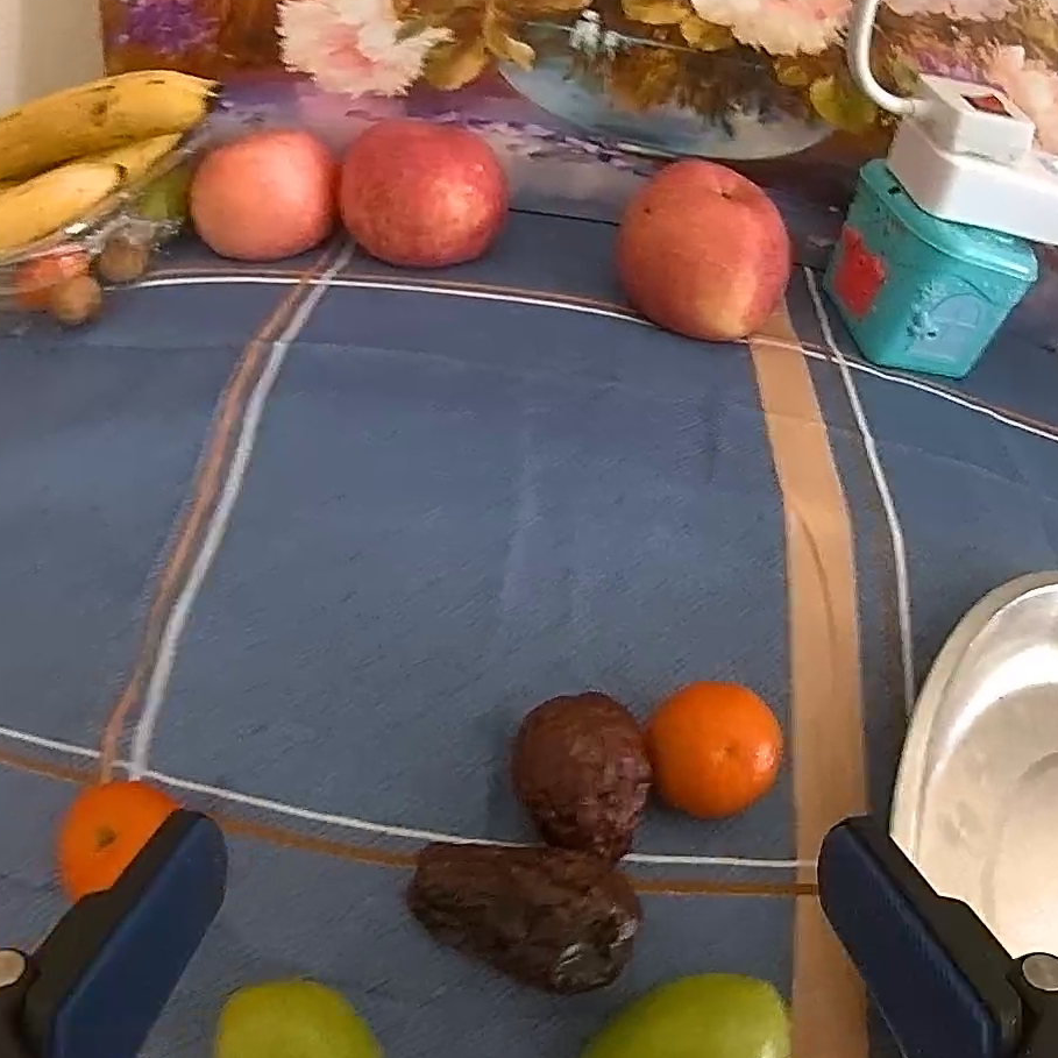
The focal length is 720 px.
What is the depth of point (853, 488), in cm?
24.3
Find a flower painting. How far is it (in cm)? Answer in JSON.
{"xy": [533, 9], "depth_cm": 24.7}
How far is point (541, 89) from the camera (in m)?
0.280
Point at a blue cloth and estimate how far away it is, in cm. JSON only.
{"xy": [359, 509], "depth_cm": 22.6}
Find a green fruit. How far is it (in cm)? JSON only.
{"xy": [688, 1056], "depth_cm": 13.0}
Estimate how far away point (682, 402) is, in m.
0.260
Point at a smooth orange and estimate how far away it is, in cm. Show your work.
Location: (714, 735)
Endpoints: (715, 682), (715, 817)
Span in the image = 817 - 682 = 135 px
True span ~ 3.5 cm
Distance = focal length * true span / span in the image = 720 * 3.5 / 135 = 18.7 cm
